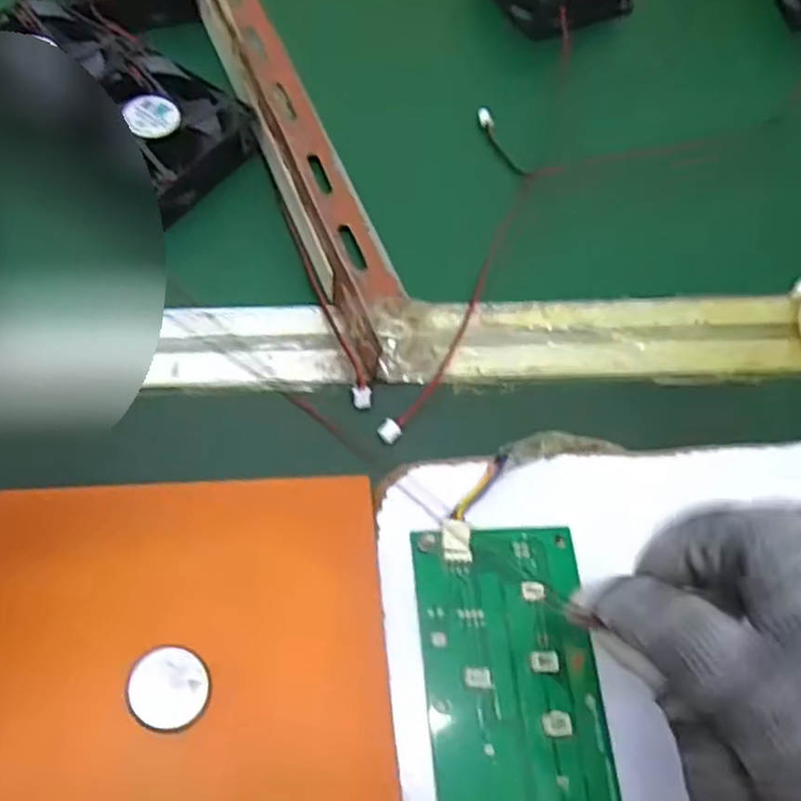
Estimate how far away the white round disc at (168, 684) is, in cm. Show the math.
Edge pixels: (168, 645), (168, 733)
Physical size: about 3.2 cm
Size in the image = 733 - 645 = 88 px
Focal length: about 740 px
Depth = focal length * physical size / size in the image = 740 * 3.2 / 88 = 26.9 cm
